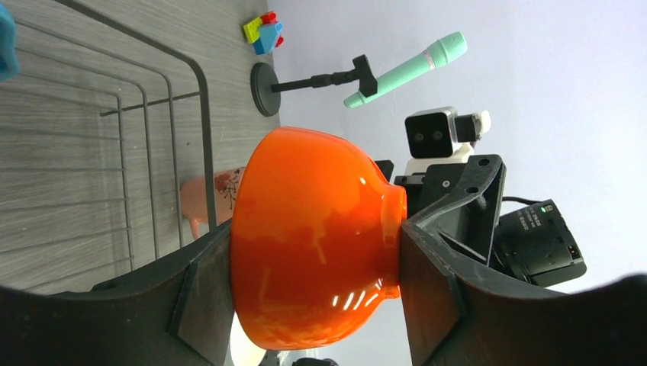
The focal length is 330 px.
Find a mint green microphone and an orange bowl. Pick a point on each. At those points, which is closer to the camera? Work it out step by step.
Mint green microphone: pixel (448, 49), depth ≈ 56.2 cm
Orange bowl: pixel (320, 213), depth ≈ 12.2 cm
Compare the depths: 12.2 < 56.2
Closer to the camera: orange bowl
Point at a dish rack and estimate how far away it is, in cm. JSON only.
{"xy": [70, 154], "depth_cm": 30.3}
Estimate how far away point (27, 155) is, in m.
0.271
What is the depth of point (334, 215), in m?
0.123
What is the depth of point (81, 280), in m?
0.306
